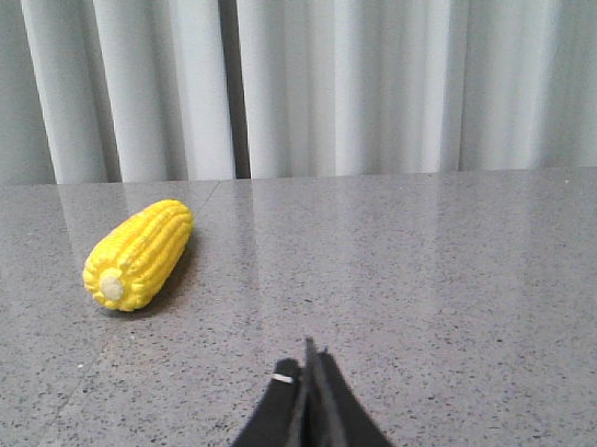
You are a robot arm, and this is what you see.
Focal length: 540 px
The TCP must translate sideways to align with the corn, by 11.0 centimetres left.
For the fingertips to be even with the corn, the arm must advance 23.8 centimetres.
